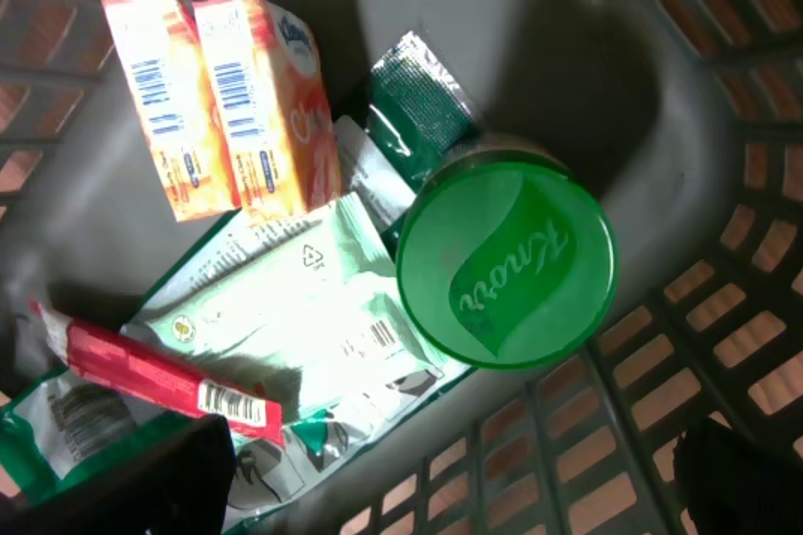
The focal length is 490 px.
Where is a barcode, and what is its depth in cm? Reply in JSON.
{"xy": [223, 402], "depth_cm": 21.7}
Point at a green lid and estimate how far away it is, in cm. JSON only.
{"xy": [505, 248], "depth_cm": 14.3}
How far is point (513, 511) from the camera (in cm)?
18.6
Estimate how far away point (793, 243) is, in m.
0.164
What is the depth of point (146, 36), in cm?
15.4
